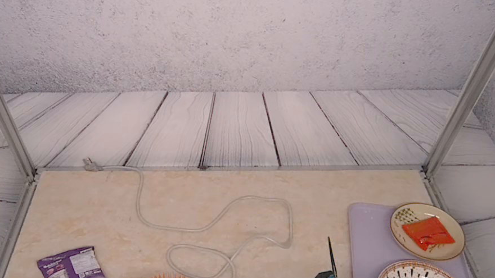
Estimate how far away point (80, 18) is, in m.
0.94
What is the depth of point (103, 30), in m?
0.96
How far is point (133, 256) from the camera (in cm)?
104.7
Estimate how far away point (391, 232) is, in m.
1.05
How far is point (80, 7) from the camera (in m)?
0.92
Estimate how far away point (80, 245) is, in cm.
105.5
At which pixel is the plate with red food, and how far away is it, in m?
(427, 232), 1.058 m
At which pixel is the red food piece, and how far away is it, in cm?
(428, 232), 105.6 cm
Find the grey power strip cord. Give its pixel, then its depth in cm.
(188, 257), 104.2 cm
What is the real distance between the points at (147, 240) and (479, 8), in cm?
92.0
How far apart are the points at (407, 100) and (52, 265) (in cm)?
98.1
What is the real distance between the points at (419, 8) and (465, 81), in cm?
25.3
